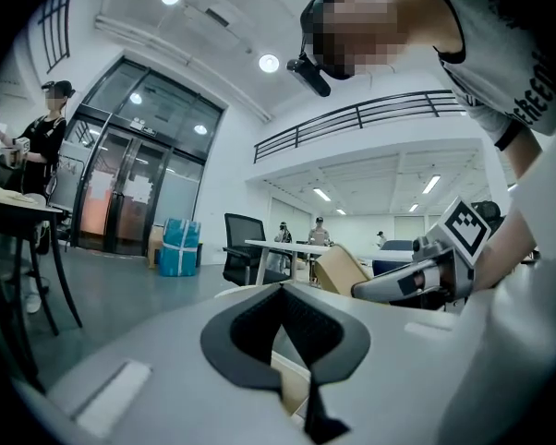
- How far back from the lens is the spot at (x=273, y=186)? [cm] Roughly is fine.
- approx. 472cm
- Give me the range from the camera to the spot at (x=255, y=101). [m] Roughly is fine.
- approx. 3.56m
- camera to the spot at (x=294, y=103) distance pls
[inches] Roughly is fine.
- approx. 133in
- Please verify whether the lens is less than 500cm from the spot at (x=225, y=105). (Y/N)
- Y
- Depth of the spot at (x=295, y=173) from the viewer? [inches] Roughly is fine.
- approx. 142in
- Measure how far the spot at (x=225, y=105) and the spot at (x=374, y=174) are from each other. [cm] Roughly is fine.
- approx. 454cm
